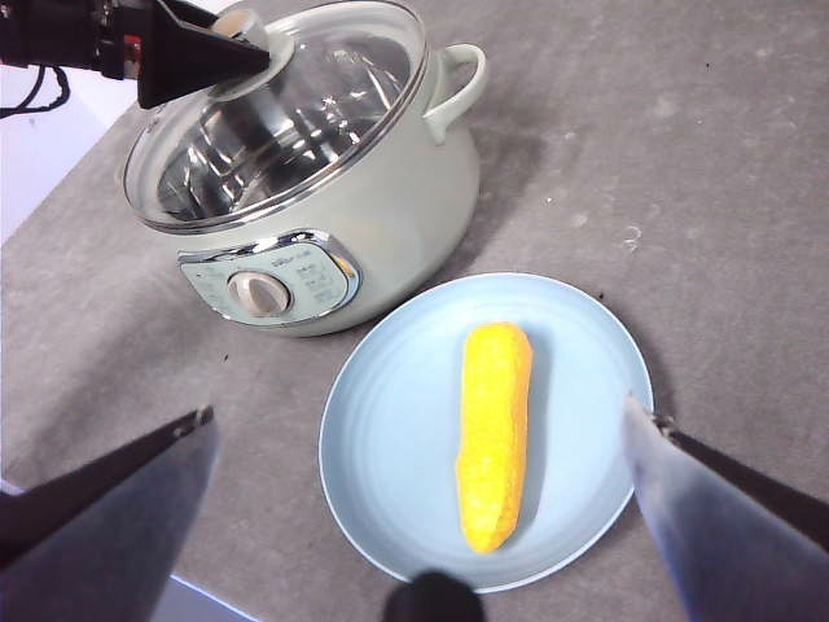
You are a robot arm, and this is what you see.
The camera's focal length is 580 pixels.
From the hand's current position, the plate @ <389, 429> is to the left.
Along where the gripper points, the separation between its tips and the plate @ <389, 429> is 20.8 cm.
